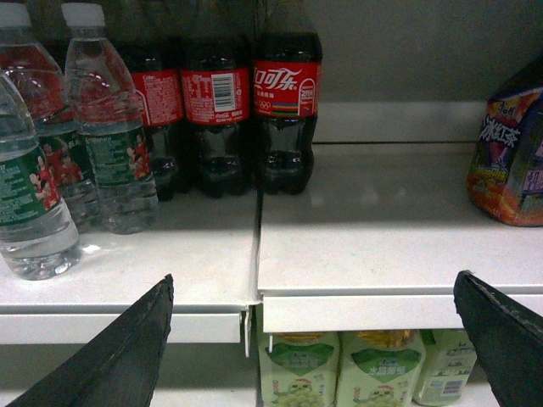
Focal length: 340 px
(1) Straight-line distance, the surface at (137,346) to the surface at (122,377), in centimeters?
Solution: I'd say 0.7 cm.
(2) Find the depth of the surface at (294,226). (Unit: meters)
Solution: Close to 0.379 m.
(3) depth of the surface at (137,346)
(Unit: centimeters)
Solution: It's 7.8 cm away.
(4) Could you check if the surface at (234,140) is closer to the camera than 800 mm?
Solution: yes
